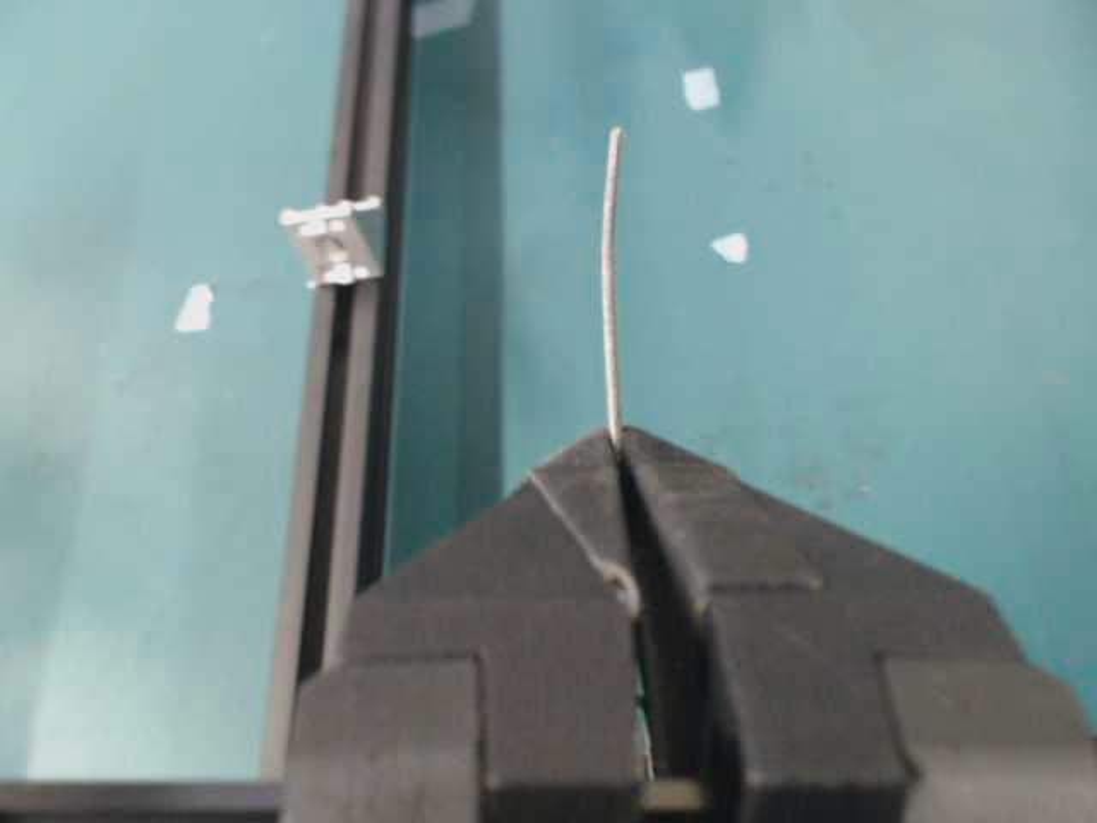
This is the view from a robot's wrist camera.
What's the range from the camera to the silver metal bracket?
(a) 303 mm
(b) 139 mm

a

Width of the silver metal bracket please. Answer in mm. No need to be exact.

24 mm

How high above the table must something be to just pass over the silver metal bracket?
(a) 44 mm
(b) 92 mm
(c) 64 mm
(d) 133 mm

c

